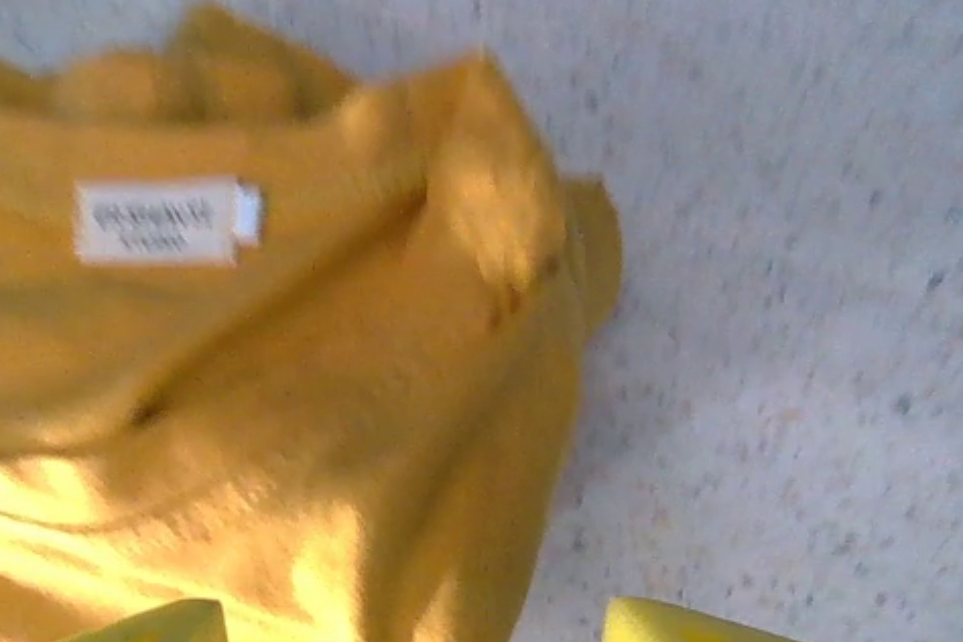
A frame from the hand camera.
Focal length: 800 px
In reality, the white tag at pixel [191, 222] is 17 millimetres wide.
